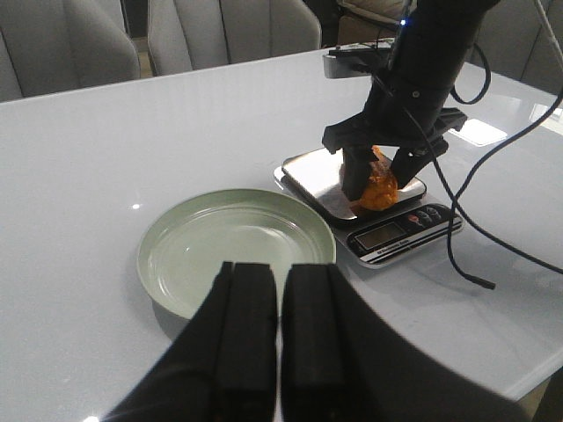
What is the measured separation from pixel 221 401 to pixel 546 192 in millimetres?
624

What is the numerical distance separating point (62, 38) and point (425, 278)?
3.138 ft

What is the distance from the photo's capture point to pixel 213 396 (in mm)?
68

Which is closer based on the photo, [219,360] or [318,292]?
[219,360]

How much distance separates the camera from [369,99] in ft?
1.36

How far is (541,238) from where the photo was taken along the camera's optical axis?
1.643 feet

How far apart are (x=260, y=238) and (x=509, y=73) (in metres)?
0.98

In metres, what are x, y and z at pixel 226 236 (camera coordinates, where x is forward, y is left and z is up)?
(0.479, 0.062, -0.050)

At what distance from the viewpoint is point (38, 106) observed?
760 millimetres

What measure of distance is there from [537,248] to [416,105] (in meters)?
0.24

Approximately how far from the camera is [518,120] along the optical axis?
753 mm

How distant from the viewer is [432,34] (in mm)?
344

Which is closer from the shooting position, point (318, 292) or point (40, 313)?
point (318, 292)

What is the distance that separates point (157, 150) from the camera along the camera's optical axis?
0.65 metres

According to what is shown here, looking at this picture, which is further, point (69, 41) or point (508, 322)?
point (69, 41)

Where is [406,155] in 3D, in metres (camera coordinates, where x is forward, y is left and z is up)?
(0.457, -0.132, 0.038)

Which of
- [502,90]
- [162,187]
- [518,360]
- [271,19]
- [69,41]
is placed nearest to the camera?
[518,360]

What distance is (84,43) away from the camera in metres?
1.00

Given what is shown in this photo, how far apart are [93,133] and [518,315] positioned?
623mm

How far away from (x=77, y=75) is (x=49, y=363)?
2.761ft

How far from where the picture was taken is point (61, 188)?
56.1 cm

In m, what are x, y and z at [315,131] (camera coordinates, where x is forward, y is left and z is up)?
(0.707, -0.054, 0.098)

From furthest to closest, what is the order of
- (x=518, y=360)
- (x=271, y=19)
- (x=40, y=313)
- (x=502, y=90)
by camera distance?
1. (x=271, y=19)
2. (x=502, y=90)
3. (x=40, y=313)
4. (x=518, y=360)
